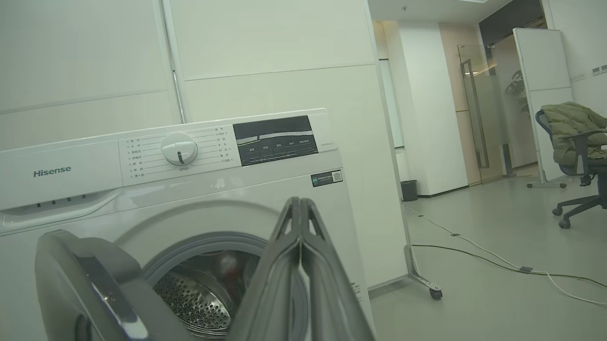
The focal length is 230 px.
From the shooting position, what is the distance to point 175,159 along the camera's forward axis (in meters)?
0.369

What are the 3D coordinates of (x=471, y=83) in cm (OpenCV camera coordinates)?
(236.4, -137.2, 319.3)

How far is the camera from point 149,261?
13.94 inches

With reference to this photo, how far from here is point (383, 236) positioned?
1.095 m

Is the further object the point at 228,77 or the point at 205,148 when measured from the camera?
the point at 228,77

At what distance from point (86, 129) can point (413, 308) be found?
4.628 ft

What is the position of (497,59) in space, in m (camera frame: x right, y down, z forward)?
(2.798, -1.748, 3.220)

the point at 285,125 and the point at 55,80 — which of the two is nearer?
the point at 285,125

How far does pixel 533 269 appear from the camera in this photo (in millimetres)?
1141

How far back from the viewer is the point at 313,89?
96.2cm

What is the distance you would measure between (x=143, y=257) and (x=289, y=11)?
0.975m

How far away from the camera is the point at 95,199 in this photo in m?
0.337

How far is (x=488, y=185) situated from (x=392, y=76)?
204.4 cm

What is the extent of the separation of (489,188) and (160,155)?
148.90 inches

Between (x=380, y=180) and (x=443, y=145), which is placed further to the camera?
(x=443, y=145)

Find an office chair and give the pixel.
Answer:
(575, 142)

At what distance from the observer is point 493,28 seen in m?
3.144

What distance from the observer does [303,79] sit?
943 mm

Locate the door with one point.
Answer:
(85, 284)
